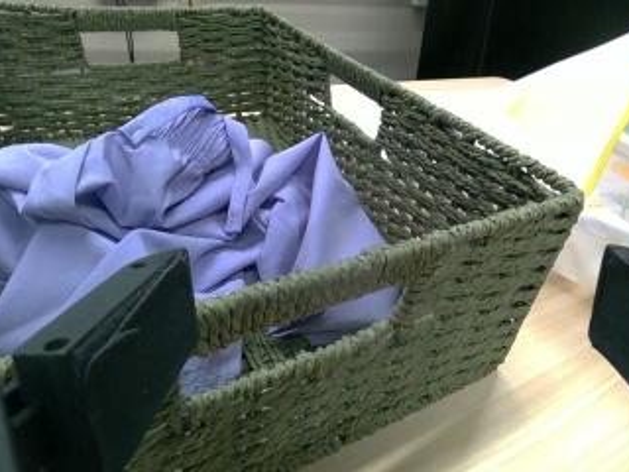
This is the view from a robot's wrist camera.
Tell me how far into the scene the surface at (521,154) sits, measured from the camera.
The surface at (521,154) appears at a camera distance of 19.5 centimetres.
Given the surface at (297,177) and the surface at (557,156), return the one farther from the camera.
Checking the surface at (297,177) against the surface at (557,156), the farther from the camera turns out to be the surface at (557,156).
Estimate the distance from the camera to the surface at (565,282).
From the lens, the surface at (565,282) is about 30.6 centimetres away.
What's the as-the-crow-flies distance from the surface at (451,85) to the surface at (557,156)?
As the crow flies, the surface at (451,85) to the surface at (557,156) is 42.6 centimetres.
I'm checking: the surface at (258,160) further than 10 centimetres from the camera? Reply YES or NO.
YES
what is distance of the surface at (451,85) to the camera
From the viewpoint of this photo, the surface at (451,85) is 68.0 centimetres away.
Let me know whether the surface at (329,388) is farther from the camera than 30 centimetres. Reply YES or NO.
NO
